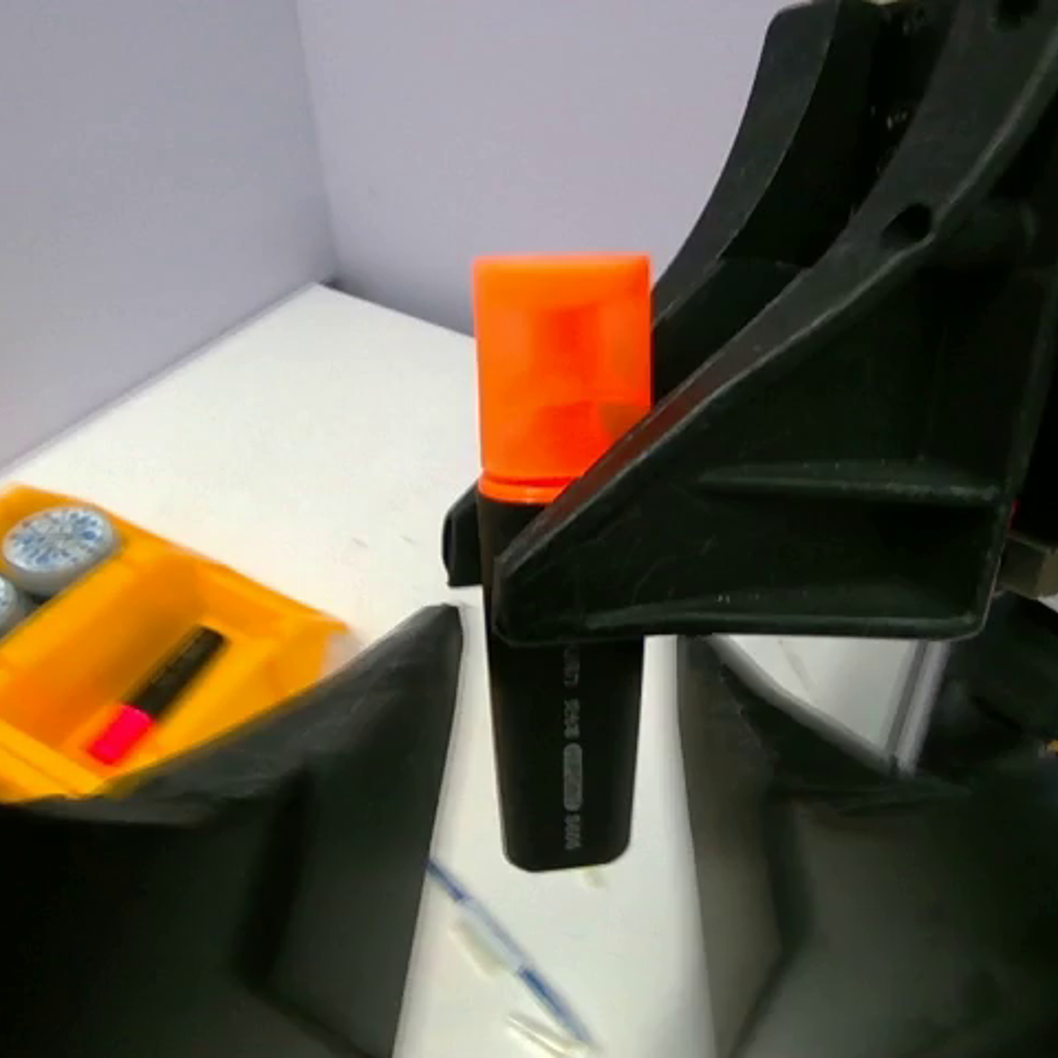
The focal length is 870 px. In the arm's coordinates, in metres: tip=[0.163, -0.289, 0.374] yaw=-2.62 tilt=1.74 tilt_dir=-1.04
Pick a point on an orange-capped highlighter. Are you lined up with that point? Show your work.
Orange-capped highlighter: pixel (558, 752)
Where the gripper would land if lowered vertically: (562, 633)
Gap right in the image ≈ 0.000 m
Gap up in the image ≈ -0.015 m
Image right, in the arm's axes = (cos(yaw), sin(yaw)) = (cos(-2.62), sin(-2.62)) = (-0.867, -0.498)
Image up, in the arm's axes = (-sin(yaw), cos(yaw)) = (0.498, -0.867)
Move = gap right * image right + gap up * image up = 0.000 * (-0.867, -0.498) + (-0.015) * (0.498, -0.867) = (-0.007, 0.013) m
Target = tip + move = (0.163, -0.289) + (-0.007, 0.013) = (0.156, -0.276) m
Length of the move = sqrt((-0.007)^2 + 0.013^2) = 0.015 m
Lined up (within 0.02 m)? 0.015 < 0.02, so yes
